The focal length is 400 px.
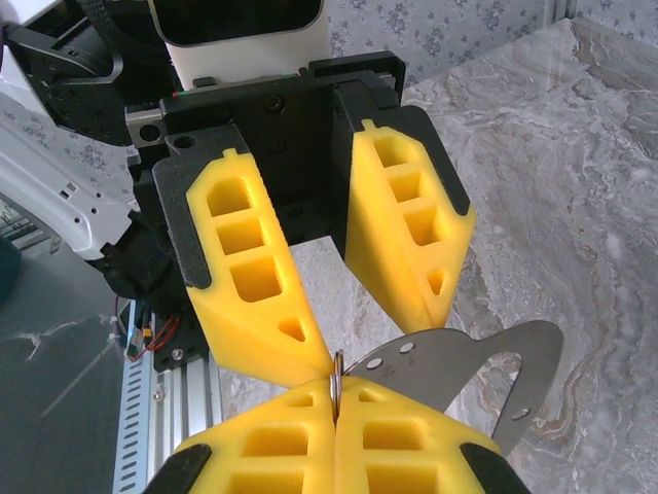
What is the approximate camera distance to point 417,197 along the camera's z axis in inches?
4.70

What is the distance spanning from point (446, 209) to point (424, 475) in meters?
0.071

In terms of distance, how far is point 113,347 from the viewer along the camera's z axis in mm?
541

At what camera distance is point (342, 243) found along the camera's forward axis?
0.508 ft

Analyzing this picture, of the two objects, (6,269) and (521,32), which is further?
(521,32)

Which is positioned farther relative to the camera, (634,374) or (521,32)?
(521,32)

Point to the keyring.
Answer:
[335, 377]

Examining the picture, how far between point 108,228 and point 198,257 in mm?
384

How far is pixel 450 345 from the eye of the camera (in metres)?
0.110

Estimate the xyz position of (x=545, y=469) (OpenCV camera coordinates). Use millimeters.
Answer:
(171, 176, 316)

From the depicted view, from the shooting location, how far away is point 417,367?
0.110 m

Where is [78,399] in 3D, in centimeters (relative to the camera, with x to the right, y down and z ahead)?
(-31.9, 19.3, 50.4)

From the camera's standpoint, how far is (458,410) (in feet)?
1.189

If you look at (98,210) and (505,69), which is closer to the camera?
(98,210)

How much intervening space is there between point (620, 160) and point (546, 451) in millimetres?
356

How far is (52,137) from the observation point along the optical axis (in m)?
0.655

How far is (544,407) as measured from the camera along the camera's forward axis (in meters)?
0.342

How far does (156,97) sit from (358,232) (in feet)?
0.483
